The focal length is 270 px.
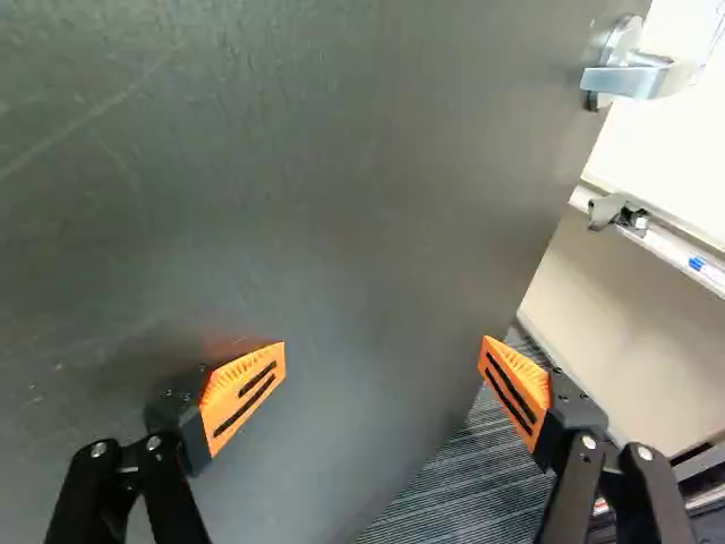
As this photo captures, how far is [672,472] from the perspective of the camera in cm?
9.0

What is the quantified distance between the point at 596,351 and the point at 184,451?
1238 millimetres

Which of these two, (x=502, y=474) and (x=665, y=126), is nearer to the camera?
(x=665, y=126)

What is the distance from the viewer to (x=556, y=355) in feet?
3.53

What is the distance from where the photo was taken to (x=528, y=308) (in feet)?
4.15

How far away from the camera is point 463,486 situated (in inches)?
32.50

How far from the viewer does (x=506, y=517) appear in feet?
2.51

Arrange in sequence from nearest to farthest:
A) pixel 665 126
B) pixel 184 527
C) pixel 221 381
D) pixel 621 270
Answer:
pixel 184 527 → pixel 221 381 → pixel 665 126 → pixel 621 270

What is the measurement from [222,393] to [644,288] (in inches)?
43.26

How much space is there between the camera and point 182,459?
10.5 centimetres

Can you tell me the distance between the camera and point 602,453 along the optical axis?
9.9cm

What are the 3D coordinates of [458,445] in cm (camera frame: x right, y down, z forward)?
(29.4, 54.6, 91.0)

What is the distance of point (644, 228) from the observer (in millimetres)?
641

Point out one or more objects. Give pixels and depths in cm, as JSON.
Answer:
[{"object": "narrow whiteboard tray", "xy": [671, 244], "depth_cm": 59.7}]

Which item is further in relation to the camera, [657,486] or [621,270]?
[621,270]

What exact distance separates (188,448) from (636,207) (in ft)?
3.10

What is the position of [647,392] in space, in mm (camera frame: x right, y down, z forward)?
(848, 332, 808)

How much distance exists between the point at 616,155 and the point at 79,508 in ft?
3.42
